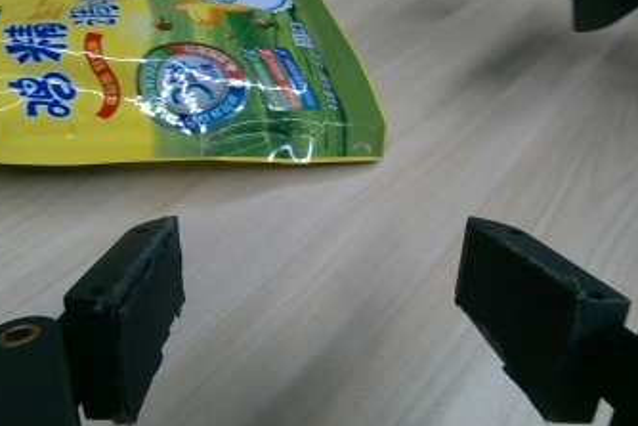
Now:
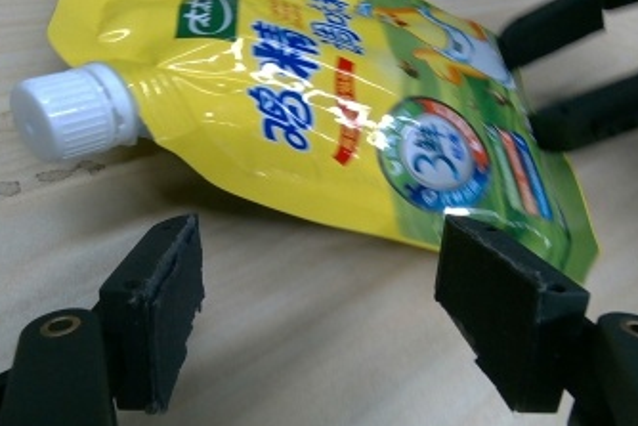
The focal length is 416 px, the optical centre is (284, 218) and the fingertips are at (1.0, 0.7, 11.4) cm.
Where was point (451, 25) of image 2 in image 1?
out of view
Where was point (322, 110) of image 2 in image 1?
[79, 80]
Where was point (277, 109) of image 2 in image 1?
[42, 91]
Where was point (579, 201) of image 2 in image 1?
[360, 76]
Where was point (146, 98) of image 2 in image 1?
out of view
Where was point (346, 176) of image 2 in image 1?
[109, 126]
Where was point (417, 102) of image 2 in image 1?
[167, 48]
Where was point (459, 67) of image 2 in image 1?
[222, 8]
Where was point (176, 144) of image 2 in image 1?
out of view
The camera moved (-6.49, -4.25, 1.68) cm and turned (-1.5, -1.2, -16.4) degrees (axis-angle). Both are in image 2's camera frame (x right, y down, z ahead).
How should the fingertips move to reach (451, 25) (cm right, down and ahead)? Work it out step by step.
In image 1: out of view, so can't triangulate
Estimated depth: about 18.6 cm
Right of the camera = (x - centre x) * depth / focal length = (451 - 284) * 18.6 / 416 = 7.5 cm
Down from the camera = (y - centre y) * depth / focal length = (25 - 218) * 18.6 / 416 = -8.6 cm
Offset = (right, down, depth) - fingertips = (7.5, -8.6, 18.6) - (1.0, 0.7, 11.4) = (6.5, -9.3, 7.2) cm
Between the fingers? no
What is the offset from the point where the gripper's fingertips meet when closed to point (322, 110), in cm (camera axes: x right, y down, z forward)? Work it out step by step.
In image 1: (79, 80)
Lens distortion: small
Without the rotation = (79, 80) rotated by (1.5, 1.2, 16.4) degrees = (136, 18)
Shift in x = 136 - 322 = -186 px
Pixels from centre = 136 - 284 = -148 px
Depth = (focal length * move right - pixels from centre * move ahead) / shift = (416 * (-6.49) - (-148) * 1.68) / (-186) = (-2699.84 - (-248.64)) / (-186) = -2451.2 / (-186) = 13.2 cm
Right of the camera = (x - centre x) * depth / focal length = (322 - 284) * 13.2 / 416 = 1.2 cm
Down from the camera = (y - centre y) * depth / focal length = (110 - 218) * 13.2 / 416 = -3.4 cm
Offset = (right, down, depth) - fingertips = (1.2, -3.4, 13.2) - (1.0, 0.7, 11.4) = (0.2, -4.1, 1.8) cm
Between the fingers? no
